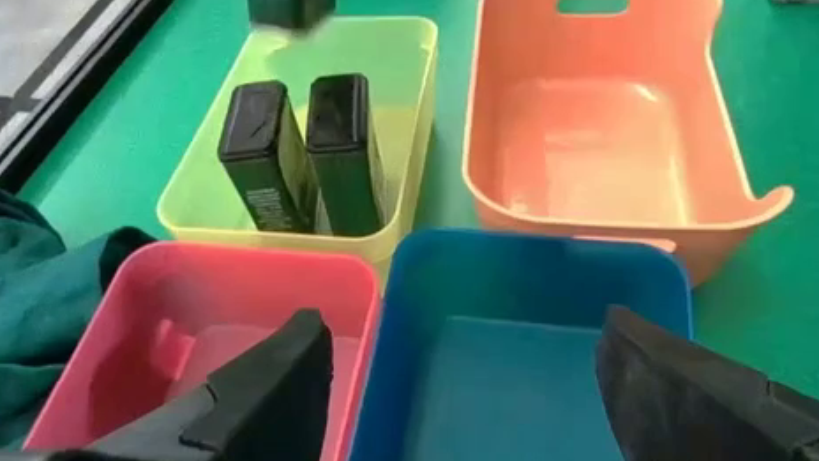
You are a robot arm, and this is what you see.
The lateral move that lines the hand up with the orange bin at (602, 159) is 11 centimetres to the right.
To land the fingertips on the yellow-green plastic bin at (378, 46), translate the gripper 3 centimetres to the left, 5 centimetres up and 32 centimetres forward.
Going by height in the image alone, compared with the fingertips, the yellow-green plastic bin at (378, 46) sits higher.
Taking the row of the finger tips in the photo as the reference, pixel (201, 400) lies below it.
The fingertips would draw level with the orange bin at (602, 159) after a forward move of 27 centimetres.
